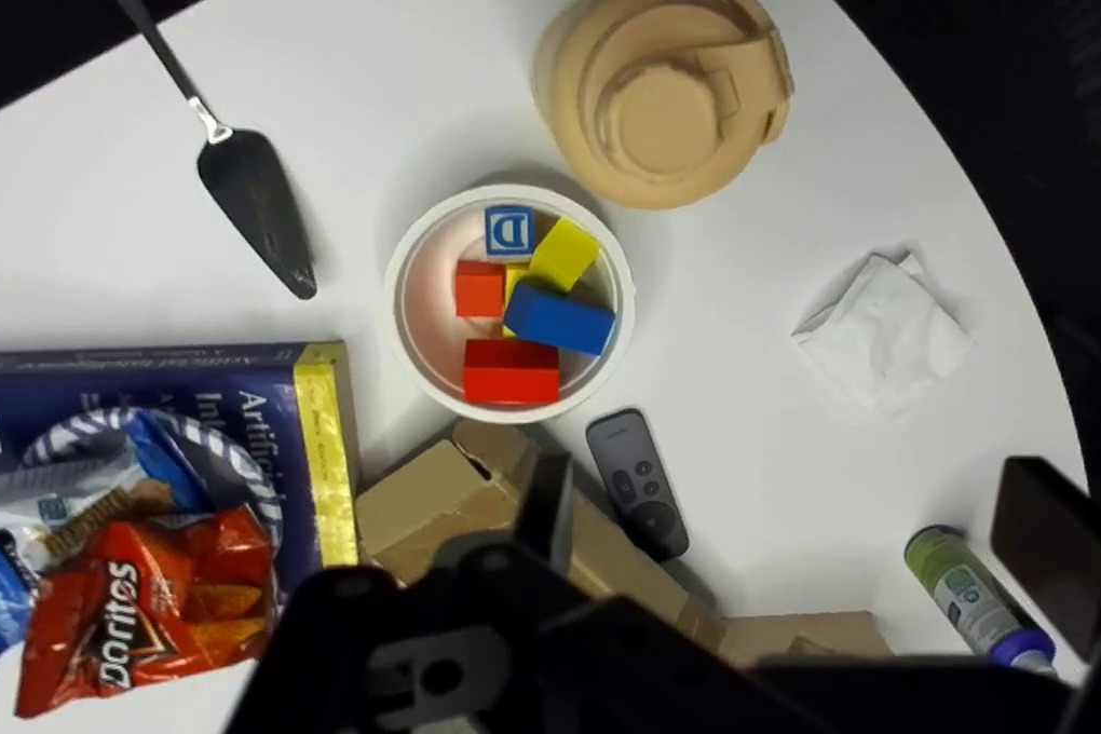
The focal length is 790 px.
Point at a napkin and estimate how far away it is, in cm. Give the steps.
Position in the image: (884, 338)
Endpoints: (834, 387), (936, 285)
Apparent size = sqrt((936 - 834)**2 + (387 - 285)**2) = 144 px
Actual size ~ 11.0 cm
Distance from the camera = focal length * actual size / apparent size = 790 * 11.0 / 144 = 60.3 cm
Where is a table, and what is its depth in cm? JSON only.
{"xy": [777, 495], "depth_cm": 65.8}
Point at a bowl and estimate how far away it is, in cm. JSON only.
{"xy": [430, 325], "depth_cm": 52.1}
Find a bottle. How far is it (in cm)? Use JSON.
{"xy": [668, 118], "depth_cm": 26.9}
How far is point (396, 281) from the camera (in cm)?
48.6
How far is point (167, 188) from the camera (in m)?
0.497
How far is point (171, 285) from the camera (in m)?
0.522
